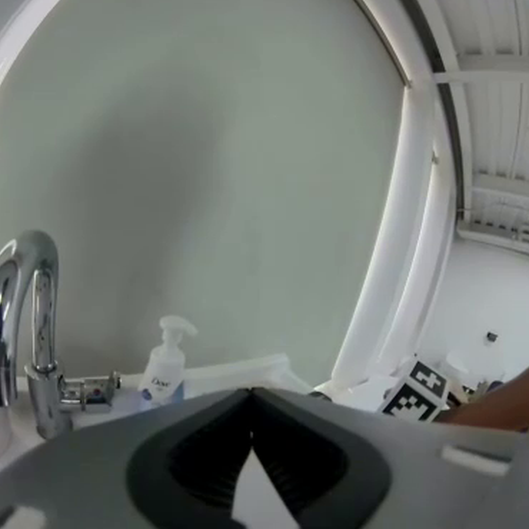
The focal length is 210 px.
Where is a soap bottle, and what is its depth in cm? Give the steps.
Pixel: (163, 365)
Edge pixels: (151, 354), (185, 365)
Span in the image = √((185 - 151)² + (365 - 354)²) = 36 px
Physical span ≈ 4.5 cm
Depth = focal length × physical span / span in the image = 210 × 4.5 / 36 = 26.2 cm
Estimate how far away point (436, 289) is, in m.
2.100
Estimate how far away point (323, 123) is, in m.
0.605
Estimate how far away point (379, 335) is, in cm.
104.6
